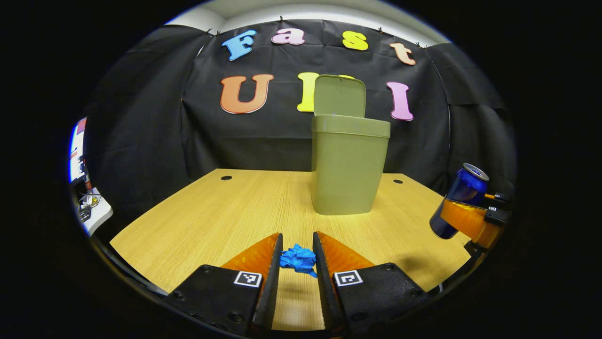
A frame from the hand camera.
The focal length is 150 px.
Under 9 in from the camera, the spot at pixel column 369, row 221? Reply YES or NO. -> NO.
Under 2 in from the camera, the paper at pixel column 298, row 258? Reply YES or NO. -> NO.
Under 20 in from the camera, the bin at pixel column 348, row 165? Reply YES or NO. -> YES.
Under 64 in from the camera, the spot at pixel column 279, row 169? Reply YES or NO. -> YES.
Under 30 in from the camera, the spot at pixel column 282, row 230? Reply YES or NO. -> YES.
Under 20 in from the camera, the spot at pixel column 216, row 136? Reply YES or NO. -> NO.
